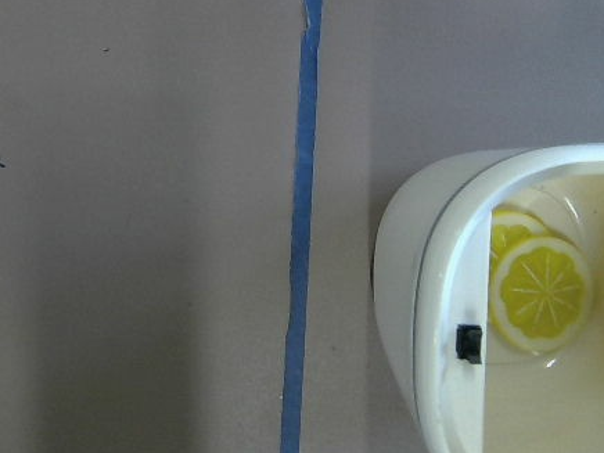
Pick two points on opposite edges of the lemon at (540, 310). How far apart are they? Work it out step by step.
Physical size: about 6.2 cm
Opposite edges: (540, 237), (540, 352)
Apparent size = 352 - 237 = 115 px
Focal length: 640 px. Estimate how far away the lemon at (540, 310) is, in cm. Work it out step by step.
Distance from the camera = focal length * physical size / apparent size = 640 * 6.2 / 115 = 34.5 cm
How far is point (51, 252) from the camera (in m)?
0.348
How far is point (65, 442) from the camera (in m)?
0.347
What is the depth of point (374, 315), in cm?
34.6
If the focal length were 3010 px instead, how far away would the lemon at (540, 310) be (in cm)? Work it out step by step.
Distance from the camera = focal length * physical size / apparent size = 3010 * 6.2 / 115 = 162.3 cm
